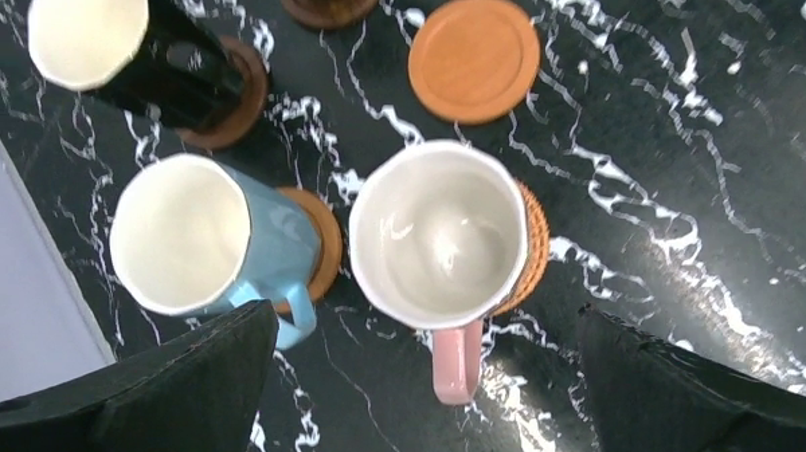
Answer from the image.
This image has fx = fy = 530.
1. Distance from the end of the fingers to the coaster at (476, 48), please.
263 mm
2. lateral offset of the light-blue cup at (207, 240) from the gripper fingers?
Left by 124 mm
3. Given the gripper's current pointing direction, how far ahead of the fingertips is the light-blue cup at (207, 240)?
113 mm
